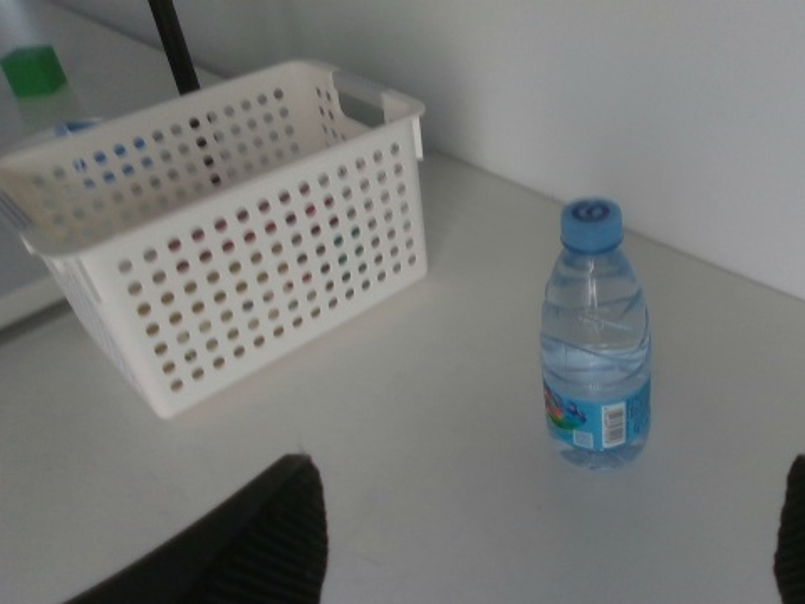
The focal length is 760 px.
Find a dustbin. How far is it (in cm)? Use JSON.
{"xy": [232, 235], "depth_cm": 49.2}
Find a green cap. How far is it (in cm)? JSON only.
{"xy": [34, 67], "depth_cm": 94.5}
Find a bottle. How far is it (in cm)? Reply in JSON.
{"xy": [596, 336], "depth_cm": 40.6}
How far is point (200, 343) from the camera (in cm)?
51.2
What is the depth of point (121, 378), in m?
0.573
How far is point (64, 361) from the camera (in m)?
0.594
